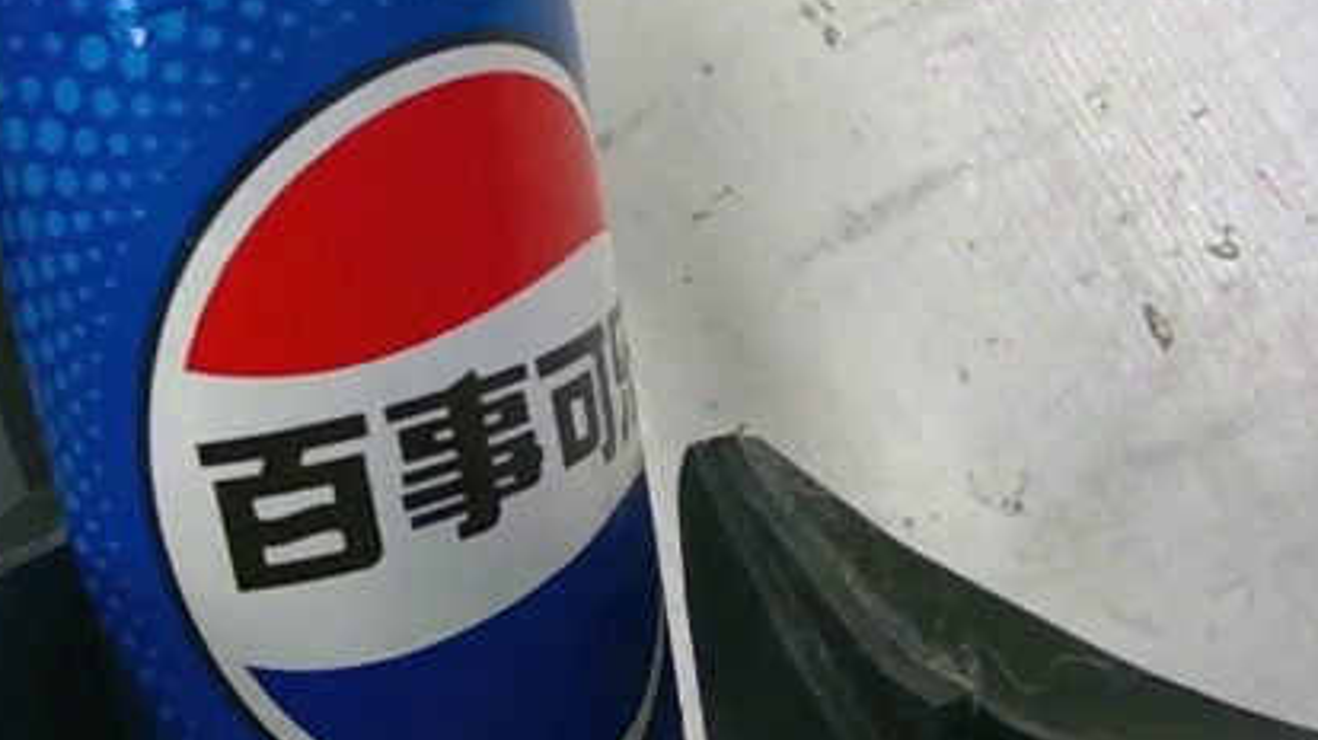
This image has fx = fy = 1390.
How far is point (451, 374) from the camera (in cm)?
9.1
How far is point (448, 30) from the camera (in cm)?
9.0
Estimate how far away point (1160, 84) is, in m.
0.334
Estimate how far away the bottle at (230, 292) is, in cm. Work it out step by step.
Real span ~ 4.1 cm
Edges: (18, 328), (604, 231)
Apparent span = sqrt((604 - 18)**2 + (328 - 231)**2) = 594 px
Depth = focal length * real span / apparent span = 1390 * 4.1 / 594 = 9.6 cm
